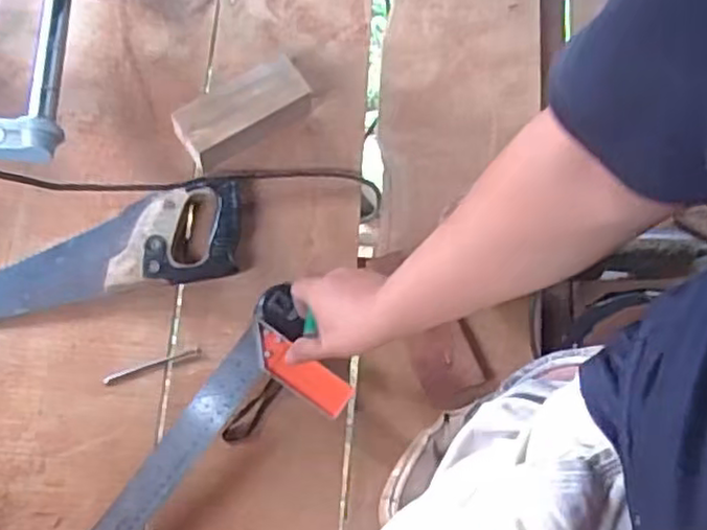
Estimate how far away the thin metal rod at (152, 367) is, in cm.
74.3
